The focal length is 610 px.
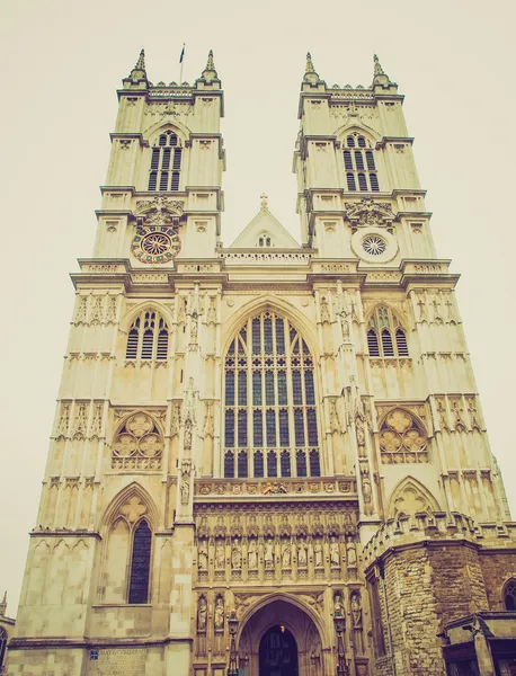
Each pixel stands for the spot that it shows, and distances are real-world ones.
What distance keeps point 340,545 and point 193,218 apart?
15563 millimetres

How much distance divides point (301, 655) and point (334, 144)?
22.6m

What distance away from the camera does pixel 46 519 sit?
19.7 meters

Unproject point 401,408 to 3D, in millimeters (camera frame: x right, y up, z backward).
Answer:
(5427, -2660, -22922)

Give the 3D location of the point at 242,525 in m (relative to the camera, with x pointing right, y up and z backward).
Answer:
(-0.48, -5.91, -19.11)

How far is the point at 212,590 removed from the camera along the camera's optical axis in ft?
59.4

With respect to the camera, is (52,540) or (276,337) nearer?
(52,540)

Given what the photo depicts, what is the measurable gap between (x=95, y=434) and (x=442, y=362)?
1321cm

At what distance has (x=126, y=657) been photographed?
18.2m

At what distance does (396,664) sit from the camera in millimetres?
14812

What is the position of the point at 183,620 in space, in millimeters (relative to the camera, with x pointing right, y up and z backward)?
(-2132, -8032, -17266)

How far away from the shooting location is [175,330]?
78.6 feet

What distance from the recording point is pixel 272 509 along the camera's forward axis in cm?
1934

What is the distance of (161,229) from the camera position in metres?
27.4

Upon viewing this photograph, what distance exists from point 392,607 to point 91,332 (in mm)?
14845

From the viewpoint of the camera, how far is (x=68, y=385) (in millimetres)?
22406

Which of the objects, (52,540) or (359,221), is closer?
(52,540)

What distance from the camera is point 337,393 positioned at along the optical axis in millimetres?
22422

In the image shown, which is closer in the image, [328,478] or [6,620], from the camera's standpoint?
[328,478]

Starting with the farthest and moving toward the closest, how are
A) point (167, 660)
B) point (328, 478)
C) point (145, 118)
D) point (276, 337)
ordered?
1. point (145, 118)
2. point (276, 337)
3. point (328, 478)
4. point (167, 660)

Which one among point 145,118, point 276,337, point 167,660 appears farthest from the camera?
point 145,118

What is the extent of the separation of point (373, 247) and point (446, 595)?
16.5m

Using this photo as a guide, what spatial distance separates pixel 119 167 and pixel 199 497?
17022 millimetres
